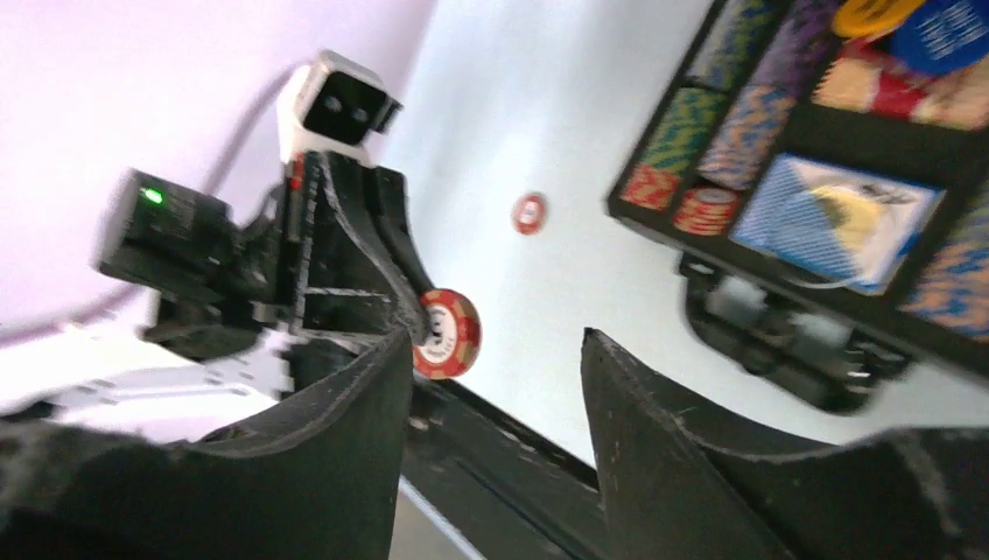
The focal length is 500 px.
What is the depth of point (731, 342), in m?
0.364
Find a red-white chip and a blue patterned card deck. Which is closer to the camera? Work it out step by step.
Red-white chip: at (444, 356), depth ≈ 21.7 cm
Blue patterned card deck: at (835, 218), depth ≈ 29.8 cm
Depths: 21.7 < 29.8
Closer to the camera: red-white chip
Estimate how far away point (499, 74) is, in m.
0.651
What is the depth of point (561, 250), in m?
0.518
